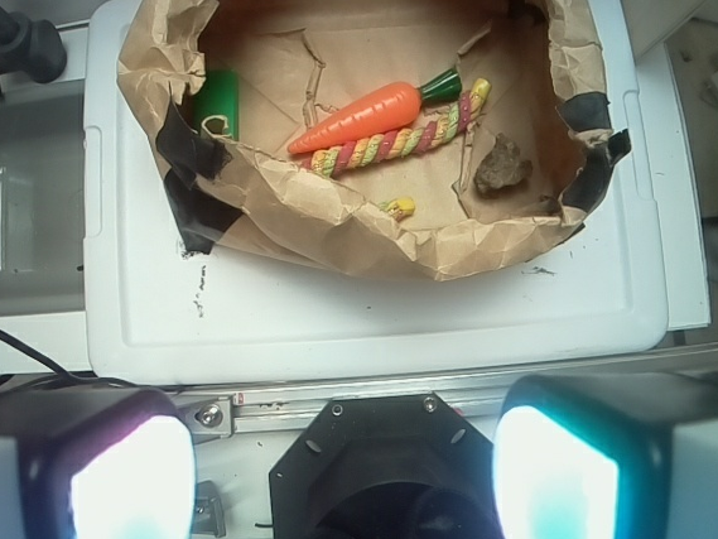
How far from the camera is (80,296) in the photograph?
292mm

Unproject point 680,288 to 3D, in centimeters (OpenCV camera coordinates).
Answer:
(22.9, 1.3, 29.3)

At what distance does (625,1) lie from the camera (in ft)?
1.000

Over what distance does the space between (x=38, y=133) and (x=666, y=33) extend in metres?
0.478

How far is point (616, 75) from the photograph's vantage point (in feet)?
0.997

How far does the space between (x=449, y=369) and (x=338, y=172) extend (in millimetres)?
152

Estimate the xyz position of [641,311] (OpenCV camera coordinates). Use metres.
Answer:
(0.197, 0.029, 0.291)

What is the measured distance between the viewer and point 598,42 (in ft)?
0.637

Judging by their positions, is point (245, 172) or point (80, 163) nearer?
point (245, 172)

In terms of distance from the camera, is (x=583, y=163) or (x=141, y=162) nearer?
(x=583, y=163)

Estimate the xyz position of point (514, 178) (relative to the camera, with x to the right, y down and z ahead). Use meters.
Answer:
(0.101, -0.059, 0.273)

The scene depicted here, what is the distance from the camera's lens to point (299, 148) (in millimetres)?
276

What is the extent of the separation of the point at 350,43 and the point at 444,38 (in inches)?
2.73

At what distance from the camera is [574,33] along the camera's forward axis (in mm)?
193

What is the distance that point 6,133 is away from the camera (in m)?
0.304

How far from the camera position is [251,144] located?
0.955 ft

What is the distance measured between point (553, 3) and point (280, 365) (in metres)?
0.257

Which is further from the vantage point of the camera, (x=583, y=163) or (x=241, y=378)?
(x=241, y=378)

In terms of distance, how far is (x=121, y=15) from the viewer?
0.989 ft

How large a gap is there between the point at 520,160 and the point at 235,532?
0.315 meters

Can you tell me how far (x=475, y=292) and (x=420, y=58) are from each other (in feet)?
0.566
